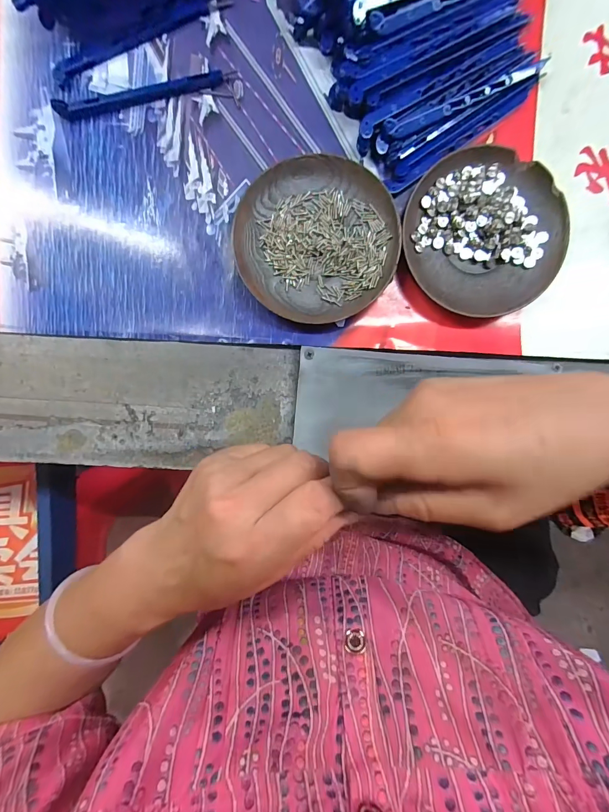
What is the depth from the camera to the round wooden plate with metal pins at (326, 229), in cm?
25.8
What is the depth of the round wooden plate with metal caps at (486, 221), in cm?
25.6
